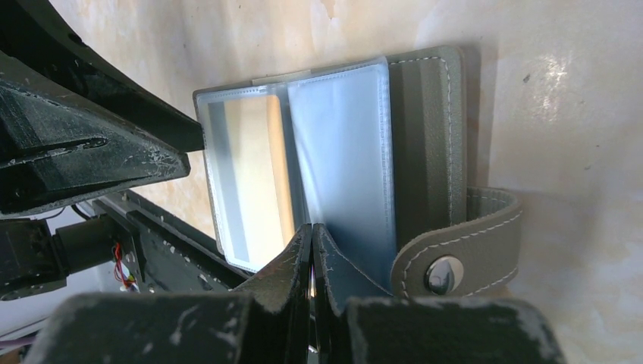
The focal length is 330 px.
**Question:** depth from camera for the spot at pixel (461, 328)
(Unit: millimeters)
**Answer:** Approximately 31 mm.

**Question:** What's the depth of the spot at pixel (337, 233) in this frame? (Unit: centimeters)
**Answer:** Close to 12.8 cm.

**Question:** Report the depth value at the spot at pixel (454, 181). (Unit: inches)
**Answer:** Around 3.8 in.

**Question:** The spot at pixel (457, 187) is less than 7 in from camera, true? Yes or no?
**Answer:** Yes

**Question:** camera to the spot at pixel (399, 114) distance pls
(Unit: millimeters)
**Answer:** That's 103 mm.

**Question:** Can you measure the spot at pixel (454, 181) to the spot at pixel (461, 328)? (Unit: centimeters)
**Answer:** Around 7.1 cm.

